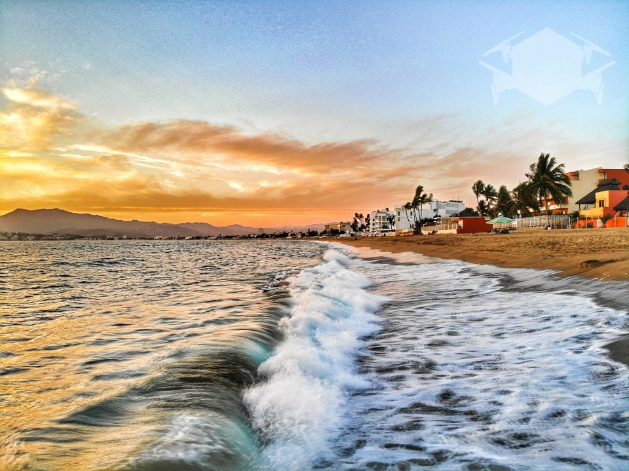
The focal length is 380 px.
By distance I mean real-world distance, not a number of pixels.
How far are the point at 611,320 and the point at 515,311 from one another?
2.05 meters

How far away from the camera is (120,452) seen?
3352 millimetres

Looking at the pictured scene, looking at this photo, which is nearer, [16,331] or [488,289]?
[16,331]

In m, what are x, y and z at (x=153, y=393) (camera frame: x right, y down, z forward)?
(-2.02, 1.99, 4.80)

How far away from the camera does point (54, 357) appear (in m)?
6.65

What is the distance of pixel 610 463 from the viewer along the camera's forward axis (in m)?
2.93

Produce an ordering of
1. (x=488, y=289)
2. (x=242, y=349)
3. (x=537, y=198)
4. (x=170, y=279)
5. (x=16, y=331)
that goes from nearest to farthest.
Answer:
1. (x=242, y=349)
2. (x=16, y=331)
3. (x=488, y=289)
4. (x=170, y=279)
5. (x=537, y=198)

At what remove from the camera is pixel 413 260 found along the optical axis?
28172 millimetres

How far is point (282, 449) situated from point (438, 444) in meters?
1.42

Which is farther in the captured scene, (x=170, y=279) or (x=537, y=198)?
(x=537, y=198)

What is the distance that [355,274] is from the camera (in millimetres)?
19156

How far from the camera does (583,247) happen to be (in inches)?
717

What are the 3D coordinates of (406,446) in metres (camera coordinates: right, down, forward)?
(0.84, 1.92, 3.47)

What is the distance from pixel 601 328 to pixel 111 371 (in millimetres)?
7893

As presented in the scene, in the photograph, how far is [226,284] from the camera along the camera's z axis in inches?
722

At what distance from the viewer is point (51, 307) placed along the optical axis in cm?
1262

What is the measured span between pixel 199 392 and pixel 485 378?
3.64 metres

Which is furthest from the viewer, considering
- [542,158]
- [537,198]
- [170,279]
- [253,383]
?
[537,198]

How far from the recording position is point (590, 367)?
484 cm

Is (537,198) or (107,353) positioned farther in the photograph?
(537,198)

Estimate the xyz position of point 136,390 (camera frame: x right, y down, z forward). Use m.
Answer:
(-2.29, 2.00, 4.91)

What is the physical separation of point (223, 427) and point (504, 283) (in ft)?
38.6

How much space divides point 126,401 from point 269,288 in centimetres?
1140
